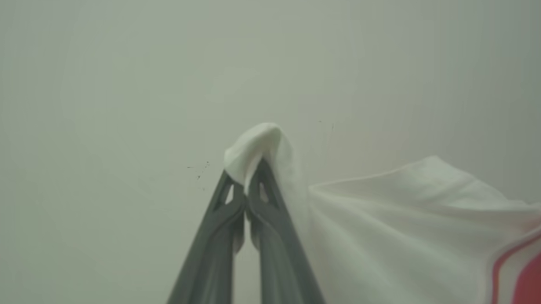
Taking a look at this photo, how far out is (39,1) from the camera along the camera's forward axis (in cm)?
32.7

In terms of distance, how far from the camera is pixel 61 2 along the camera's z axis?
0.331 metres

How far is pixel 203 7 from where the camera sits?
0.348 metres

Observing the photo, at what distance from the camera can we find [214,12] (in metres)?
0.349

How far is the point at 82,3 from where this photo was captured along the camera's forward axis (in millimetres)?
334

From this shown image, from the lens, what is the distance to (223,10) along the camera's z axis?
35.0 cm
